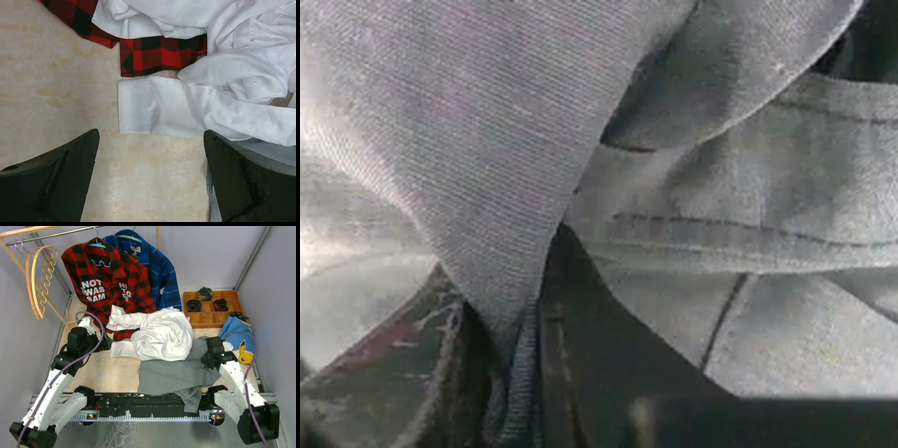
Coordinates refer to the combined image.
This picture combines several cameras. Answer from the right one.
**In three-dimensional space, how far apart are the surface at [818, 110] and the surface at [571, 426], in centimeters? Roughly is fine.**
approximately 8 cm

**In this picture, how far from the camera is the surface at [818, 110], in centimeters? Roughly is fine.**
approximately 14 cm

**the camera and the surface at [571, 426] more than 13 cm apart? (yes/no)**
no

